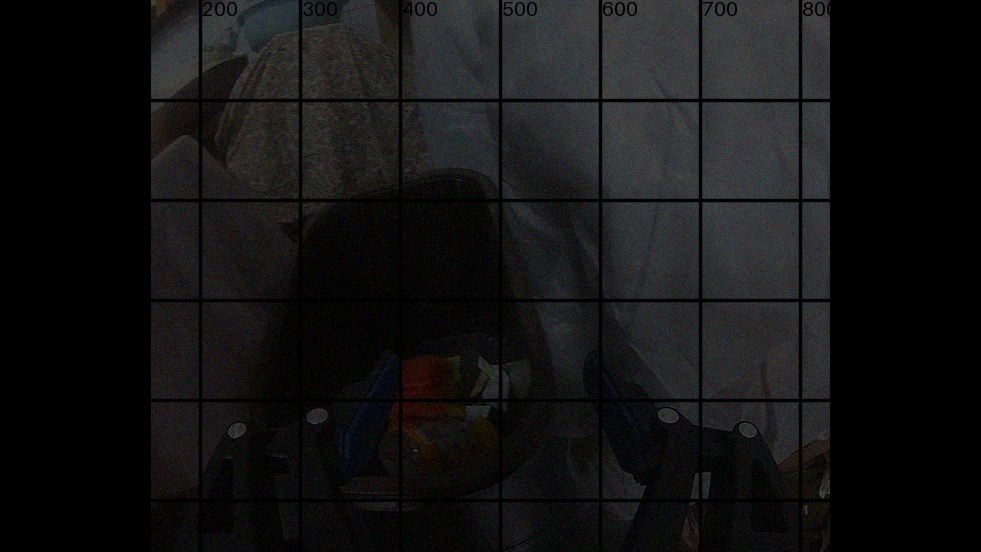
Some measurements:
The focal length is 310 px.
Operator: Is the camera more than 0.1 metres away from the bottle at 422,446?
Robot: yes
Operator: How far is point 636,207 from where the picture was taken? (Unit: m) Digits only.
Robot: 0.128
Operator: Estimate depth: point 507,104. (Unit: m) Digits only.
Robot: 0.203
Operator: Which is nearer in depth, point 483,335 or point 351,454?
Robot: point 351,454
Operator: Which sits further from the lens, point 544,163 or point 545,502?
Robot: point 545,502
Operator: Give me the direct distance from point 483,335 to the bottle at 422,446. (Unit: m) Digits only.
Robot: 0.278
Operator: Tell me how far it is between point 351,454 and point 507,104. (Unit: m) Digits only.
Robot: 0.230
